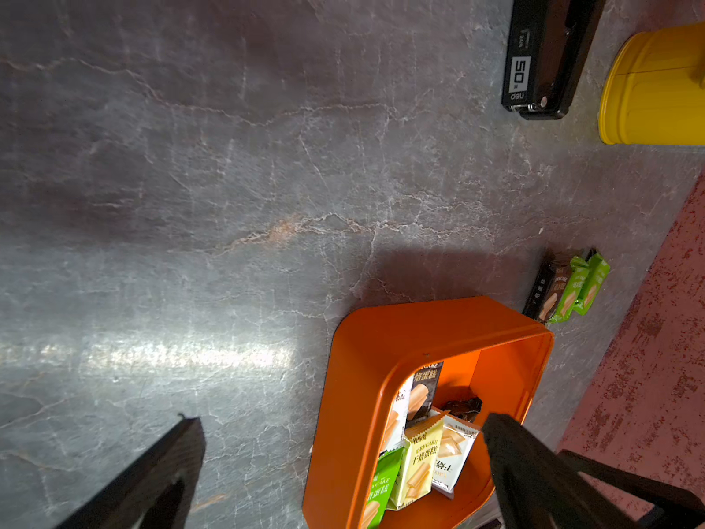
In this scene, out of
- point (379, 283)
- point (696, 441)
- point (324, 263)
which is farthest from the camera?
point (696, 441)

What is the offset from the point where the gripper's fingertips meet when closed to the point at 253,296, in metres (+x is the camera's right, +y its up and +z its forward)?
(-0.051, 0.034, 0.064)

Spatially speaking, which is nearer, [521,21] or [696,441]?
[521,21]

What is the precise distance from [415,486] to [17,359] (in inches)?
10.92

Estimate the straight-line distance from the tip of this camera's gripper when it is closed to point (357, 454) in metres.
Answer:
0.10

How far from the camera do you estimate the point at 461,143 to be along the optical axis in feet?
0.68

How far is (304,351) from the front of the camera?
0.624ft

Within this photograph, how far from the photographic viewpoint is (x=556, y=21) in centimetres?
18.2

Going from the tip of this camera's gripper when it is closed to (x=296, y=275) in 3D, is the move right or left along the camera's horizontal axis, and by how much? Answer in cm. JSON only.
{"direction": "left", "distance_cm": 3.0}

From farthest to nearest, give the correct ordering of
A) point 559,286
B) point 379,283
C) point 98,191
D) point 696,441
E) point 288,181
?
point 696,441 → point 559,286 → point 379,283 → point 288,181 → point 98,191

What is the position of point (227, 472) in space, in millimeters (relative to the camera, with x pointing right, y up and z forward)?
(-80, -124, 188)

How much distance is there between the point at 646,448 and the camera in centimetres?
57.9

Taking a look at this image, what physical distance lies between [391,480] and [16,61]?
0.30 m

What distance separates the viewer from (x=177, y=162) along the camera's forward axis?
0.399 ft

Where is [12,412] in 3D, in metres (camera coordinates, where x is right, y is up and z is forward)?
(-0.139, -0.057, 0.118)

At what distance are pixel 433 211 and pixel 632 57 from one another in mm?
238

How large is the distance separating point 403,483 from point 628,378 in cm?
62.5

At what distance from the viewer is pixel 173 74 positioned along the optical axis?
0.367ft

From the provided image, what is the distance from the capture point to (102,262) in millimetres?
118

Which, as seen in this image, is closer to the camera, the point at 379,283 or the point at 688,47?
the point at 379,283

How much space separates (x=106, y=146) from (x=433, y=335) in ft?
0.61

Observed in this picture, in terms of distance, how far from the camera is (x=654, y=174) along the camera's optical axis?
0.43 metres

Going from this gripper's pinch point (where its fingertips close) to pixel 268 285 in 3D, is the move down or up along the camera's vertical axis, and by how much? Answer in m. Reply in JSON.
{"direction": "up", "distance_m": 0.039}

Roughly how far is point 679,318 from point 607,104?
0.52m

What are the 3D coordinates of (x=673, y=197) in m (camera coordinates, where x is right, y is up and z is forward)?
(0.530, 0.104, 0.504)

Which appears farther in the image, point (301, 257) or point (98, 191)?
point (301, 257)

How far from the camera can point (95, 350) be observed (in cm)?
12.7
